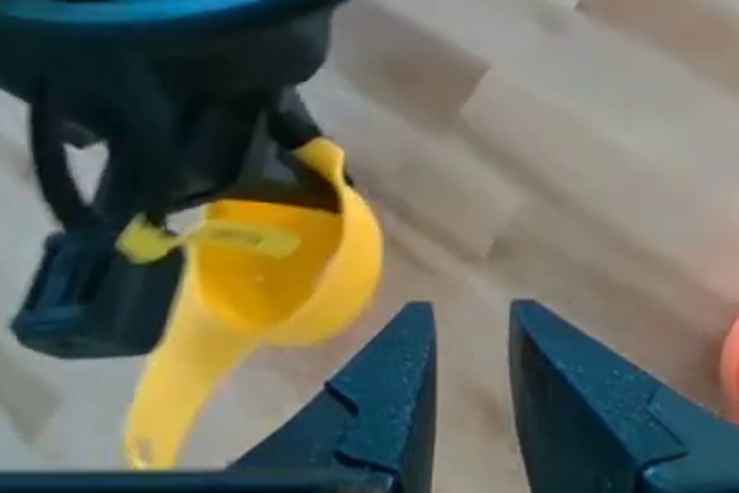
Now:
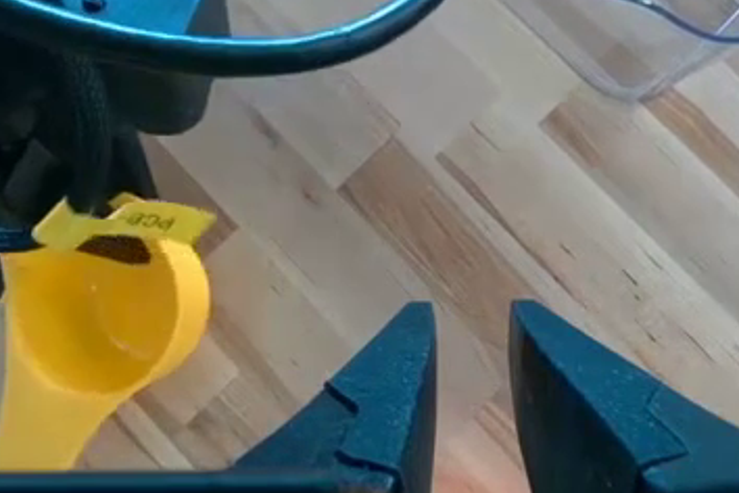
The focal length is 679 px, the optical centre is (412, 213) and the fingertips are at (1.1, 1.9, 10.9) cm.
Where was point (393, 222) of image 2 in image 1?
[639, 21]
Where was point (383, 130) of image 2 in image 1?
out of view
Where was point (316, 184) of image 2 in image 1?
[555, 11]
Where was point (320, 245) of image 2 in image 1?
[574, 64]
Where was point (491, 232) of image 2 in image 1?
out of view
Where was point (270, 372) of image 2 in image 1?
[556, 191]
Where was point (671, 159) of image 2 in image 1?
out of view
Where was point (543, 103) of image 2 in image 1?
out of view
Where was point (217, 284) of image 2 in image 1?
[484, 128]
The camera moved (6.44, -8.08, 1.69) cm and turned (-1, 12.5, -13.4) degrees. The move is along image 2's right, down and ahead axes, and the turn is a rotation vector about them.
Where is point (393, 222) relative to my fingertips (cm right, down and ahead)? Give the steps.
In image 1: (639, 21)
Lens distortion: small
Corrected for the turn = (639, 21) rotated by (1, -12.5, 13.4) degrees = (522, 57)
Shift in y = 57 − 222 = -165 px
Pixels from centre = 57 − 213 = -156 px
Depth = (focal length × move down − pixels from centre × move ahead) / shift = (679 × (-8.08) − (-156) × 1.69) / (-165) = (-5486.32 − (-263.64)) / (-165) = -5222.68 / (-165) = 31.7 cm
Right of the camera = (x − centre x) × depth / focal length = (393 − 412) × 31.7 / 679 = -0.9 cm
Down from the camera = (y − centre y) × depth / focal length = (222 − 213) × 31.7 / 679 = 0.4 cm
From the fingertips = (right, down, depth) − fingertips = (-0.9, 0.4, 31.7) − (1.1, 1.9, 10.9) = (-2.0, -1.5, 20.8) cm
Between the fingers? no
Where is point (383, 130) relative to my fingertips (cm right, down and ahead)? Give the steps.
In image 1: out of view, so can't triangulate
Estimated depth ≈ 32.4 cm
Right of the camera = (x − centre x) × depth / focal length = (383 − 412) × 32.4 / 679 = -1.4 cm
Down from the camera = (y − centre y) × depth / focal length = (130 − 213) × 32.4 / 679 = -4.0 cm
From the fingertips = (right, down, depth) − fingertips = (-1.4, -4.0, 32.4) − (1.1, 1.9, 10.9) = (-2.5, -5.9, 21.5) cm
Between the fingers? no
